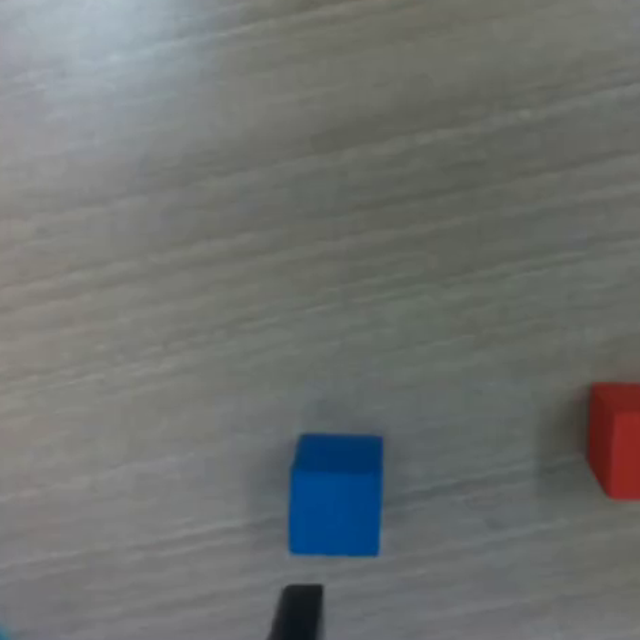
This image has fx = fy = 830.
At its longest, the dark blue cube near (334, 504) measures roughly 35 millimeters.
